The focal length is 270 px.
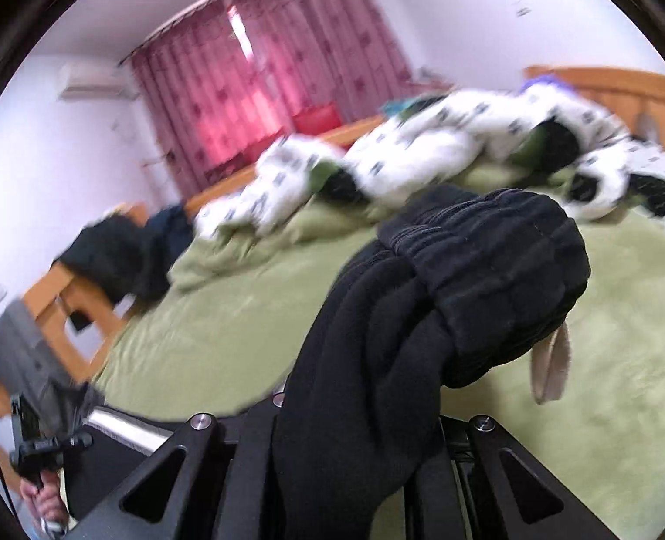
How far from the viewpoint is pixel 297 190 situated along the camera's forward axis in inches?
28.52

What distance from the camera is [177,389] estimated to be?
43.5 centimetres

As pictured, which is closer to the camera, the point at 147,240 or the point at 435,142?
the point at 435,142

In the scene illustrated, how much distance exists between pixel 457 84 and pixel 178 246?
2.150 metres

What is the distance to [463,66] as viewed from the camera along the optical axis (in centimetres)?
133.2

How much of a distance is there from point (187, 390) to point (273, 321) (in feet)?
0.743

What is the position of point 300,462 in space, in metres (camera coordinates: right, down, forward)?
(-0.008, 0.046, 0.052)

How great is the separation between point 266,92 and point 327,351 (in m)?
2.463

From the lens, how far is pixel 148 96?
173.9cm

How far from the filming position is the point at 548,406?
0.183 metres

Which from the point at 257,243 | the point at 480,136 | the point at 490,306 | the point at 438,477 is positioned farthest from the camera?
the point at 257,243

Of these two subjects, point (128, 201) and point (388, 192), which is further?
point (128, 201)

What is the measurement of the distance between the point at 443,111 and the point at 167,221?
107.9cm

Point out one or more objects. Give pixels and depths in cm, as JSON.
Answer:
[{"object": "dark clothes", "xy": [120, 249], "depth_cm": 77.7}, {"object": "gathered elastic waistband", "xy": [490, 262], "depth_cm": 7.1}, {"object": "rumpled white patterned duvet", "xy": [425, 149], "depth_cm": 51.5}]

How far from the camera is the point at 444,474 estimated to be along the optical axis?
0.045 metres

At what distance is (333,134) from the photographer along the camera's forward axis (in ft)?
3.005

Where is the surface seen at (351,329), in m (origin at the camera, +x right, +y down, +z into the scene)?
(0.005, 0.016, 0.071)

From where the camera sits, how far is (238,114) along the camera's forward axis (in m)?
1.978
